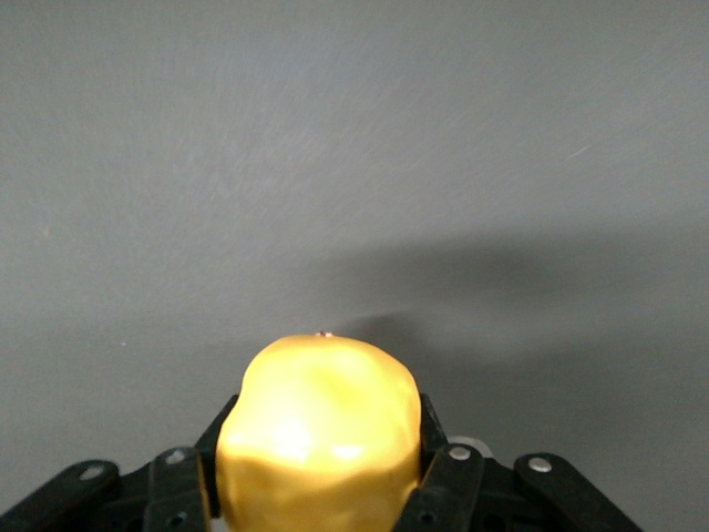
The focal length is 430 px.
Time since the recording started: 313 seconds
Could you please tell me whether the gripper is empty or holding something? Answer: Holding something
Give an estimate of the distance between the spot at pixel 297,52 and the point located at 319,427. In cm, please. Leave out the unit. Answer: 15
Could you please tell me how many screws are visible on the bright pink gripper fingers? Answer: The gripper fingers are black, not bright pink.
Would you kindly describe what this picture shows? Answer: A shiny, rounded yellow object sits between the black fingers of a gripper in front of a plain grey surface.
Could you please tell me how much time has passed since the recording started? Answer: 313 seconds
